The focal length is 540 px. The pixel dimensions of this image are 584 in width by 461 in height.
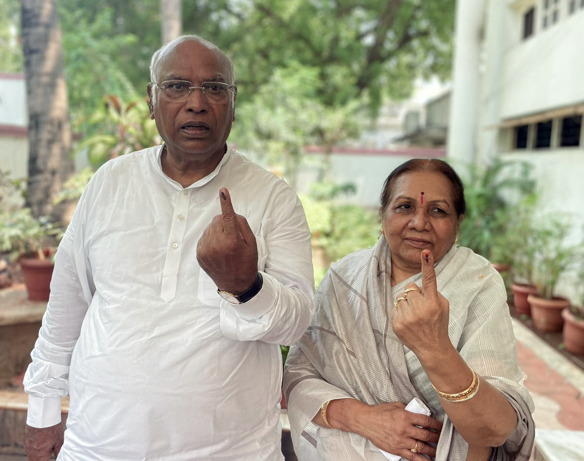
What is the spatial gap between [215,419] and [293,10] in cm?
1623

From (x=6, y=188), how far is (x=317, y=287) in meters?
6.12

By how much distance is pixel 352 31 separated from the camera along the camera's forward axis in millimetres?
16188

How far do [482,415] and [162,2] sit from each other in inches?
336

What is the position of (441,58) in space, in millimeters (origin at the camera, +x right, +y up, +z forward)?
(4797, 5495, 17422)

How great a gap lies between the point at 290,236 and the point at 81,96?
9.54m

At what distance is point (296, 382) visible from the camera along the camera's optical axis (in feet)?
5.72

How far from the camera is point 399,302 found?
4.54ft

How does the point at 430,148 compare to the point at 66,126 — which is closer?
the point at 66,126

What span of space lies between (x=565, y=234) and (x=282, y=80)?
769 cm

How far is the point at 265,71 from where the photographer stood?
632 inches

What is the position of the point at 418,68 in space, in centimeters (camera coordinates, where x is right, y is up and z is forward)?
(413, 531, 1778)

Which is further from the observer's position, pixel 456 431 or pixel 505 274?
pixel 505 274

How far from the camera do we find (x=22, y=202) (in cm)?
737

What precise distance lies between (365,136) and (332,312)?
63.1 ft

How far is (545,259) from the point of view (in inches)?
239

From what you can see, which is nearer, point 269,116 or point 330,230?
point 330,230

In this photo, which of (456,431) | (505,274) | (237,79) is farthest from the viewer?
(237,79)

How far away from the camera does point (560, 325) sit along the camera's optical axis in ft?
19.4

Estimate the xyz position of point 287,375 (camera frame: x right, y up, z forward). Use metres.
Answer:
(-0.02, -0.48, 1.80)

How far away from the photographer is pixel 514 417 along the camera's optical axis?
1.40 meters

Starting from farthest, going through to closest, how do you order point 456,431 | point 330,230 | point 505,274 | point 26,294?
point 330,230, point 505,274, point 26,294, point 456,431

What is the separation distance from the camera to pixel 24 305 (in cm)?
380
